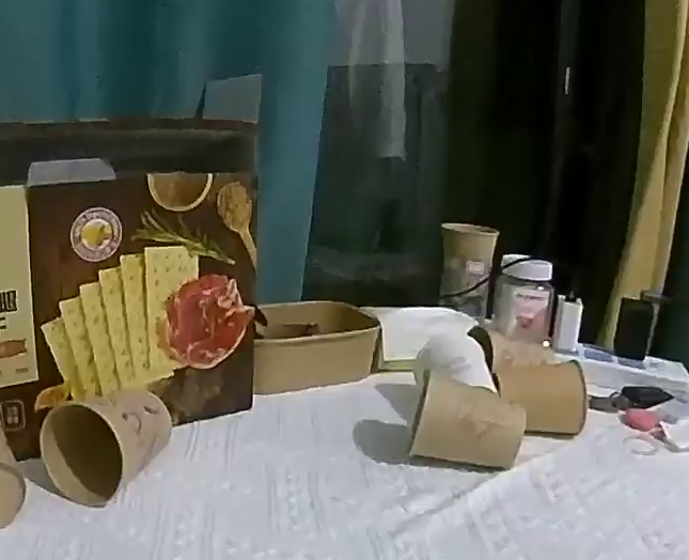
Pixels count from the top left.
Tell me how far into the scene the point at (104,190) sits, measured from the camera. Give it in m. 0.474 metres from the camera.
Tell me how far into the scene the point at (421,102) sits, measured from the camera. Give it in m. 1.529 metres from the camera.
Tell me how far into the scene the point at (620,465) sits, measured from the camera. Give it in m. 0.539 metres from the camera.
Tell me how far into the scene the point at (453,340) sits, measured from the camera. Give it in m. 0.625 metres from the camera.
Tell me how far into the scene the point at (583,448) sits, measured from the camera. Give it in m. 0.569 metres from the camera.
